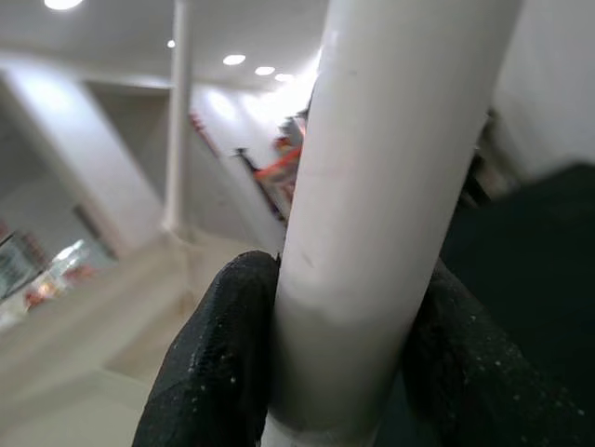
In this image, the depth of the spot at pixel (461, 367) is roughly 0.058 m.
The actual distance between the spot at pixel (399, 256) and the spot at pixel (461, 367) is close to 0.019 m.
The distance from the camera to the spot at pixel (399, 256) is 0.061 m.
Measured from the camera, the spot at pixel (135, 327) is 0.456 m away.
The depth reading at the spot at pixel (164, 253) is 0.547 m.
